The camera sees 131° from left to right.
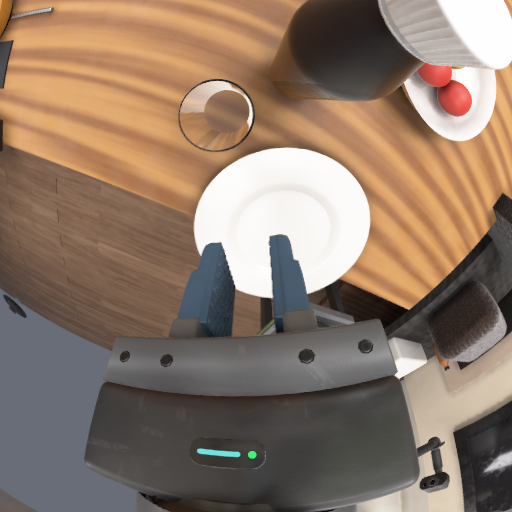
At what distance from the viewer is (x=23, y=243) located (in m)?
1.449

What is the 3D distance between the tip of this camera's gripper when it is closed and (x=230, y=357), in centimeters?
7.5

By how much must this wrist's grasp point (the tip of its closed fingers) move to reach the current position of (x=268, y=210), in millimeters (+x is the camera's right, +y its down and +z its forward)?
(22, -72, 193)

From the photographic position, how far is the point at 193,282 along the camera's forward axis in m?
0.097

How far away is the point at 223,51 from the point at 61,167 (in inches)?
63.25

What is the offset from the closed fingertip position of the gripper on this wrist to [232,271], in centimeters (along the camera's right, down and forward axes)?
(-3.8, 2.2, 25.7)

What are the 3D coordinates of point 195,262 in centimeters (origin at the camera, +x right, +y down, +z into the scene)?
(-44.0, 4.7, 158.5)

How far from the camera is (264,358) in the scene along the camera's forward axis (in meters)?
0.059

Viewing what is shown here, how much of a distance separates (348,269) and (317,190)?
16.8 centimetres

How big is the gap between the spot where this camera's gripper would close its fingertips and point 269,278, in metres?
0.273

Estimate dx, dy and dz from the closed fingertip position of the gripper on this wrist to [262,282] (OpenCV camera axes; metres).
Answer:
(0.015, 0.044, 0.275)

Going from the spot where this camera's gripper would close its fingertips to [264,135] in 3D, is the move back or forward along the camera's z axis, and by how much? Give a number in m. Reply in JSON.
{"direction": "forward", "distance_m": 0.127}

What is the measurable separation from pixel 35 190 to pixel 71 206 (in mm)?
446

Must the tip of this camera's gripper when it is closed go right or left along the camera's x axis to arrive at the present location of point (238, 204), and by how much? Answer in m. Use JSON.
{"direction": "left", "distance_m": 0.021}

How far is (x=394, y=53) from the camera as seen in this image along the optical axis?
0.130ft

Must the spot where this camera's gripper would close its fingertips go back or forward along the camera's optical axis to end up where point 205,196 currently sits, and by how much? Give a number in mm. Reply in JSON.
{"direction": "forward", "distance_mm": 165}

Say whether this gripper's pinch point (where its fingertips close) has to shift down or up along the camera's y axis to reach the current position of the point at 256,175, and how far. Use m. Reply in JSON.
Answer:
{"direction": "up", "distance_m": 0.110}

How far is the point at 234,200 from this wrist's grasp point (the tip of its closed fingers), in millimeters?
192

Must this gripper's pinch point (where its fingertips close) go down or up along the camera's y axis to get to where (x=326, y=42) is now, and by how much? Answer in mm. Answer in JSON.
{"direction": "up", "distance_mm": 86}

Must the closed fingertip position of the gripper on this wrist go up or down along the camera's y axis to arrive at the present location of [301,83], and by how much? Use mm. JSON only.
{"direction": "up", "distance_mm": 106}
